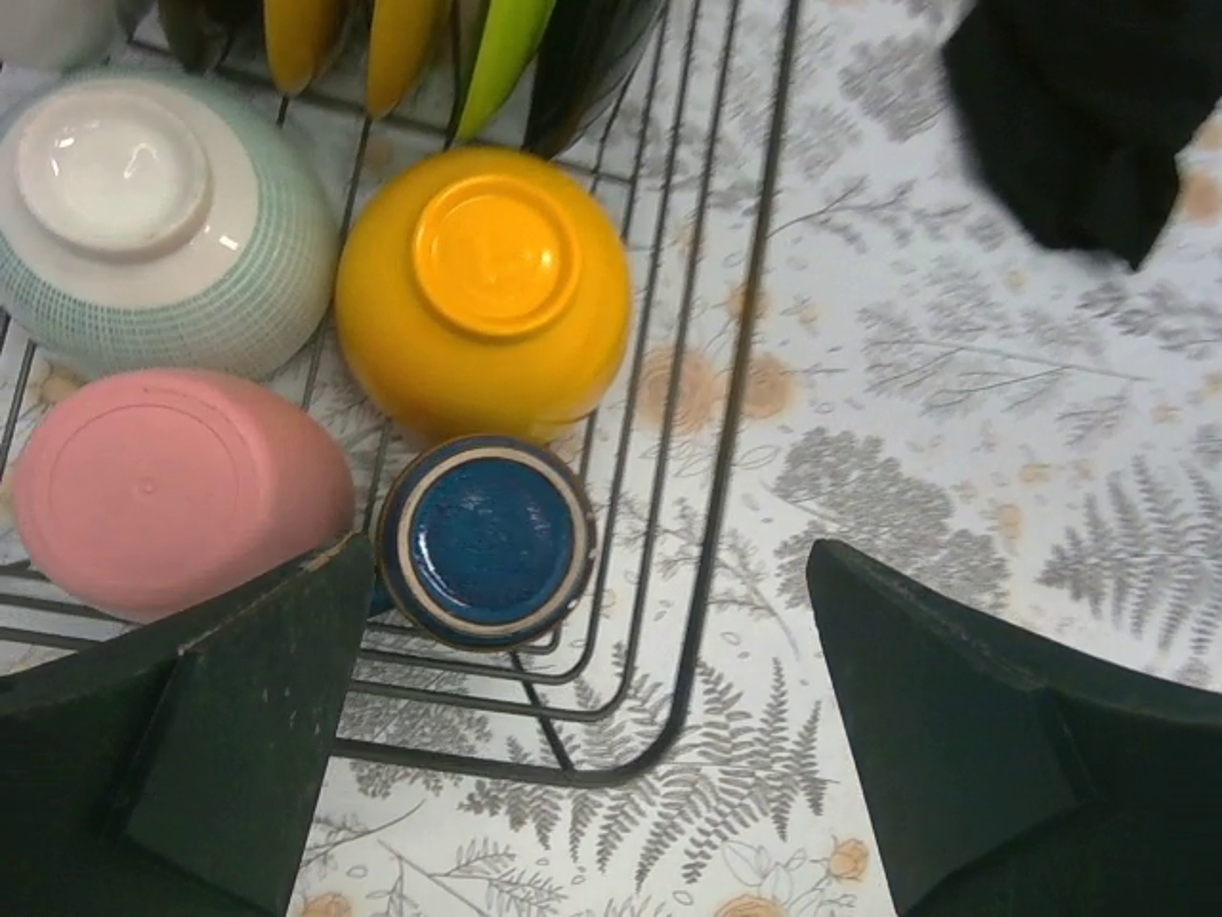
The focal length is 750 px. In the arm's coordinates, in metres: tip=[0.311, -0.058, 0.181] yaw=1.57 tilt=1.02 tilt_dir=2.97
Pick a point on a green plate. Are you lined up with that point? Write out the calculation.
Green plate: at (499, 29)
Spot straight below the gripper: (538, 556)
Gap right in the picture ≈ -0.015 m
Gap up in the picture ≈ 0.147 m
Picture right, in the arm's axes = (cos(yaw), sin(yaw)) = (cos(1.57), sin(1.57)) = (0.001, 1.000)
Picture up, in the arm's axes = (-sin(yaw), cos(yaw)) = (-1.000, 0.001)
Move = gap right · picture right + gap up · picture up = -0.015 · (0.001, 1.000) + 0.147 · (-1.000, 0.001) = (-0.147, -0.015) m
Target = tip + move = (0.311, -0.058) + (-0.147, -0.015) = (0.164, -0.073) m
Length of the move = √((-0.147)² + (-0.015)²) = 0.148 m
Lined up (within 0.02 m)? 0.148 ≥ 0.02, so no
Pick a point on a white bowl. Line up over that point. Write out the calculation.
White bowl: at (172, 234)
Spot straight below the gripper: (538, 556)
Gap right in the picture ≈ -0.102 m
Gap up in the picture ≈ 0.090 m
Picture right, in the arm's axes = (cos(yaw), sin(yaw)) = (cos(1.57), sin(1.57)) = (0.001, 1.000)
Picture up, in the arm's axes = (-sin(yaw), cos(yaw)) = (-1.000, 0.001)
Move = gap right · picture right + gap up · picture up = -0.102 · (0.001, 1.000) + 0.090 · (-1.000, 0.001) = (-0.090, -0.102) m
Target = tip + move = (0.311, -0.058) + (-0.090, -0.102) = (0.221, -0.160) m
Length of the move = √((-0.090)² + (-0.102)²) = 0.136 m
Lined up already (within 0.02 m)? 0.136 ≥ 0.02, so no
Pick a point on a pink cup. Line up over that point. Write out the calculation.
Pink cup: at (167, 486)
Spot straight below the gripper: (538, 556)
Gap right in the picture ≈ -0.086 m
Gap up in the picture ≈ 0.015 m
Picture right, in the arm's axes = (cos(yaw), sin(yaw)) = (cos(1.57), sin(1.57)) = (0.001, 1.000)
Picture up, in the arm's axes = (-sin(yaw), cos(yaw)) = (-1.000, 0.001)
Move = gap right · picture right + gap up · picture up = -0.086 · (0.001, 1.000) + 0.015 · (-1.000, 0.001) = (-0.015, -0.086) m
Target = tip + move = (0.311, -0.058) + (-0.015, -0.086) = (0.296, -0.144) m
Length of the move = √((-0.015)² + (-0.086)²) = 0.087 m
Lined up already (within 0.02 m)? 0.087 ≥ 0.02, so no
